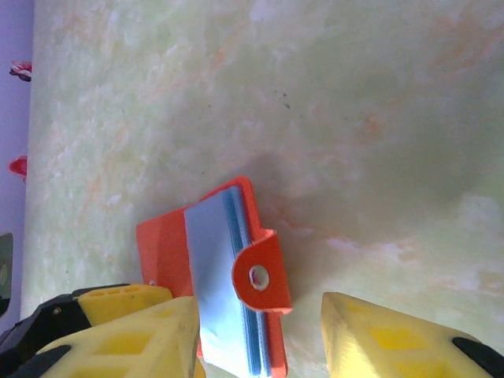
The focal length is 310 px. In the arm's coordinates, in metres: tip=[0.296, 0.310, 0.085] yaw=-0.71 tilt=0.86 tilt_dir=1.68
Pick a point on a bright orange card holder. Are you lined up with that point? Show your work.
Bright orange card holder: pixel (163, 251)
Where the gripper would land if lowered straight down: (355, 275)
Offset right in the image ≈ -0.150 m
Offset up in the image ≈ 0.006 m
Image right, in the arm's axes = (cos(yaw), sin(yaw)) = (cos(-0.71), sin(-0.71)) = (0.758, -0.652)
Image up, in the arm's axes = (-sin(yaw), cos(yaw)) = (0.652, 0.758)
Move = offset right × image right + offset up × image up = -0.150 × (0.758, -0.652) + 0.006 × (0.652, 0.758) = (-0.110, 0.102) m
Goal = tip + move = (0.296, 0.310) + (-0.110, 0.102) = (0.186, 0.412) m
Length of the move = √((-0.110)² + 0.102²) = 0.150 m
Lined up (within 0.02 m)? 0.150 ≥ 0.02, so no
